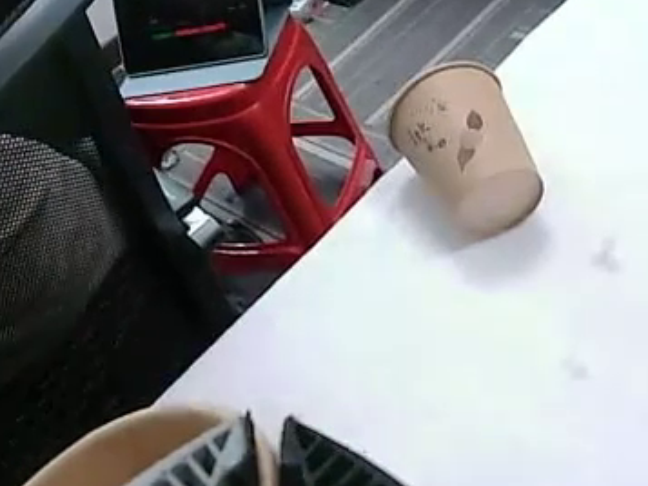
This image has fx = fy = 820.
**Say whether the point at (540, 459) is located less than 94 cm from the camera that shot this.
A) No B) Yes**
B) Yes

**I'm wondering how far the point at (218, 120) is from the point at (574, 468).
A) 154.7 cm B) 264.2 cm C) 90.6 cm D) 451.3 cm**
C) 90.6 cm

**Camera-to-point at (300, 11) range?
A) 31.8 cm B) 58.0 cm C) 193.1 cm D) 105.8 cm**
C) 193.1 cm

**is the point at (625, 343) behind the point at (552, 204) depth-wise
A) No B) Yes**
A) No

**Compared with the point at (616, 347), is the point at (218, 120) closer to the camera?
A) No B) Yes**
A) No

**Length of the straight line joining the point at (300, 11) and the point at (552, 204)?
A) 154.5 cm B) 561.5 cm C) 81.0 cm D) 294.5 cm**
A) 154.5 cm

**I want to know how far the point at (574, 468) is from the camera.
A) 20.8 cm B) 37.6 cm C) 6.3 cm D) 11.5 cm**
B) 37.6 cm

